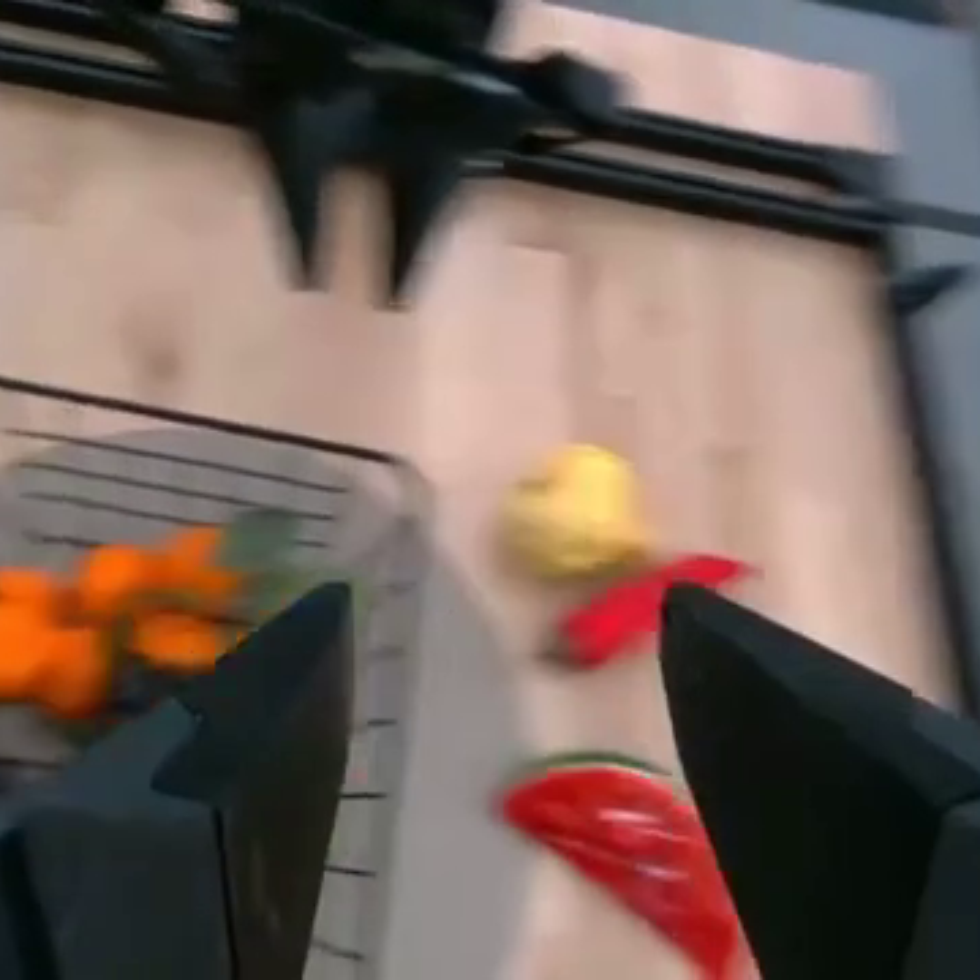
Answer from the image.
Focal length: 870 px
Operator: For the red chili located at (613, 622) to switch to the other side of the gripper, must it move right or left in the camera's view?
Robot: Left.
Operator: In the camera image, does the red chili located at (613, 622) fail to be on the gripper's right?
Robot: No.
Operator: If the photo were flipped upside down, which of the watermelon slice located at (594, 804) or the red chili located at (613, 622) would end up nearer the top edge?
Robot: The watermelon slice.
